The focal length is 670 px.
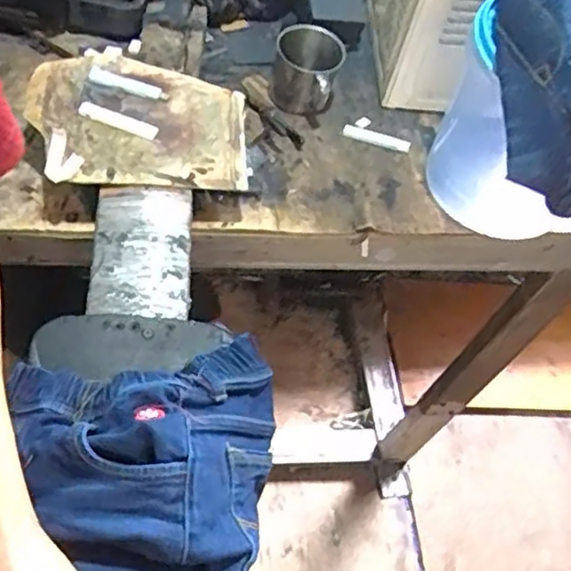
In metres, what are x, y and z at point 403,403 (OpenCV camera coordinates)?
(0.257, 0.265, 1.537)

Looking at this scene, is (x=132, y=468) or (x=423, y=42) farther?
(x=423, y=42)

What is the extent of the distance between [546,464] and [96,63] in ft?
4.324

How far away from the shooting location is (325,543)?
1.405 meters

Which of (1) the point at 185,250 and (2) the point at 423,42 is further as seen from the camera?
(2) the point at 423,42

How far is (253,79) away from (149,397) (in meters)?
0.518

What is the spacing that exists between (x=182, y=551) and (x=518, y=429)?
4.169 ft

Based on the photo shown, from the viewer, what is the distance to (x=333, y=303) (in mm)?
1801

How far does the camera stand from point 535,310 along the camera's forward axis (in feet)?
3.399

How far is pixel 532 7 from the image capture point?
2.096 feet

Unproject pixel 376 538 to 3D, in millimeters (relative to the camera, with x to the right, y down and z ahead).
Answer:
(189, 535, 1426)

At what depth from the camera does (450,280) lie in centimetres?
166.0

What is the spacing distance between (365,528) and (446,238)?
0.847 m

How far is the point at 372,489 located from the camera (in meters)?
1.471

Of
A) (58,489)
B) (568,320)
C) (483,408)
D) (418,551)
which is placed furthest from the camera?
(568,320)

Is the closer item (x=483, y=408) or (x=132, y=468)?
(x=132, y=468)

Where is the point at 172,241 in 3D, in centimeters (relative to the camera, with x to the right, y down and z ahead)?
(-11.3, -4.4, 65.9)

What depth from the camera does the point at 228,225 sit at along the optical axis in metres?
0.752

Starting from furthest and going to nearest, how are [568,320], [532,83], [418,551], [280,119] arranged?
[568,320], [418,551], [280,119], [532,83]

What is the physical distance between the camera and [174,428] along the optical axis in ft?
1.618

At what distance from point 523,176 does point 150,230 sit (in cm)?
34.5

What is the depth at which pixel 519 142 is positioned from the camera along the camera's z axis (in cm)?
63.2

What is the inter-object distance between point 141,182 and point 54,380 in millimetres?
241
